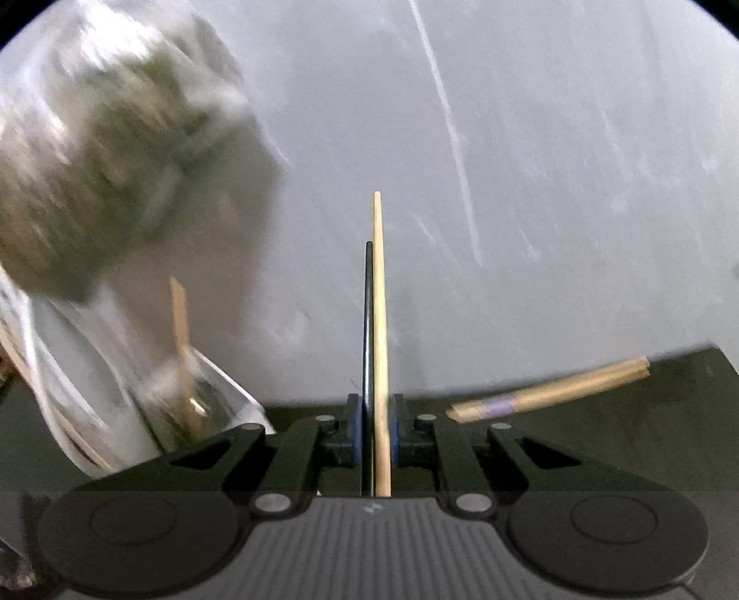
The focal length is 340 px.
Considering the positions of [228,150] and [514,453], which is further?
[228,150]

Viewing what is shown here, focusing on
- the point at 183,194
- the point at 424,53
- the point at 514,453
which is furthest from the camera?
the point at 183,194

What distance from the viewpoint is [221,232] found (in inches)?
12.80

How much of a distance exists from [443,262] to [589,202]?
0.488 ft

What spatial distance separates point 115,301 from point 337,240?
0.370 m

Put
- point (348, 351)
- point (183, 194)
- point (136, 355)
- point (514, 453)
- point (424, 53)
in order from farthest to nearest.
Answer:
point (136, 355) → point (348, 351) → point (183, 194) → point (424, 53) → point (514, 453)

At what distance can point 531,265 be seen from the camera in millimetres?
293

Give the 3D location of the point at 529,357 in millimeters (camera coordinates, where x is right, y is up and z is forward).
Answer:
(169, -41, 348)

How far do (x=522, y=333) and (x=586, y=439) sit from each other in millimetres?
129

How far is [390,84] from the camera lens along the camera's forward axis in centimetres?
22.6

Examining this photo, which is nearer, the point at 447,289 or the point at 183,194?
the point at 183,194

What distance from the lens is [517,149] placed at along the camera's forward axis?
0.785ft

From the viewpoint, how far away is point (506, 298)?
0.318 metres

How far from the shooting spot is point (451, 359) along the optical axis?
1.204ft

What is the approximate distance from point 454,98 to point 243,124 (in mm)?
182

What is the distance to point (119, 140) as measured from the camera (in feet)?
0.500

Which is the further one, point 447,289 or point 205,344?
point 205,344

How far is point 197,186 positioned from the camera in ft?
0.976

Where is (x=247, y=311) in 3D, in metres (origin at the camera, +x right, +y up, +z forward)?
(-0.145, 0.009, 0.379)

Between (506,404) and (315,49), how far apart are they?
376 millimetres

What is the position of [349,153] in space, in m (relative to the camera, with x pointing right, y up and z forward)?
(-0.020, 0.138, 0.265)

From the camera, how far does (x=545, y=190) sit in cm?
25.3

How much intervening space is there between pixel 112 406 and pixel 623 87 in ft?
2.674
